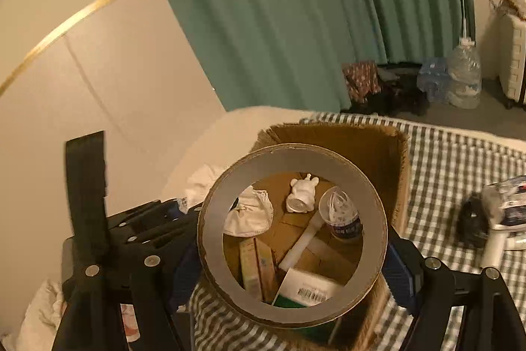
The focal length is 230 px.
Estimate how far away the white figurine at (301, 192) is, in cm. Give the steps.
True size ≈ 4.3 cm
Endpoints: (290, 191), (315, 195)
Size in pixels = √((315 - 290)² + (195 - 191)²) = 25 px
Depth = focal length × true size / size in pixels = 230 × 4.3 / 25 = 39.6 cm
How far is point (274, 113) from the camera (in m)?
0.690
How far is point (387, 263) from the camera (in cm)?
8.4
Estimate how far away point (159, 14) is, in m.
0.493
